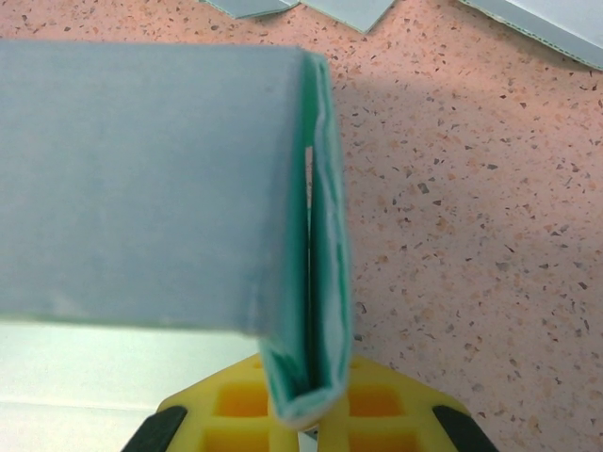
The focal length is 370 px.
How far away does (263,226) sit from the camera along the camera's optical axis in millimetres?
64

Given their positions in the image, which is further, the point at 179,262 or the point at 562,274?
the point at 562,274

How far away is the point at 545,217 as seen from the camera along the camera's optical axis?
0.446 feet

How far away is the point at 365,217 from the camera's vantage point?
0.465 feet

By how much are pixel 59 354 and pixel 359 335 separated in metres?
0.111

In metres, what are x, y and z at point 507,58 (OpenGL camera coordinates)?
(0.087, 0.073, -0.155)

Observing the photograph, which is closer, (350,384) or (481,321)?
(350,384)

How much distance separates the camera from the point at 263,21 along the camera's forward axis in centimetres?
17.1

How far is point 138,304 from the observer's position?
57 mm

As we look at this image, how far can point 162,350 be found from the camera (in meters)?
0.133

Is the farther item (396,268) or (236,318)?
(396,268)

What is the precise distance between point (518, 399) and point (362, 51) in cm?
14.8

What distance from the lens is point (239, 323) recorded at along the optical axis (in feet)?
0.180

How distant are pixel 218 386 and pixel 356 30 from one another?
15.8 centimetres

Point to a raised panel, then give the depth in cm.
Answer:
(141, 179), 7.0 cm

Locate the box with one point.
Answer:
(320, 273)

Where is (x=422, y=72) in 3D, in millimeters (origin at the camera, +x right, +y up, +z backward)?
(51, 67, -157)

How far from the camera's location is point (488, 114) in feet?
0.488
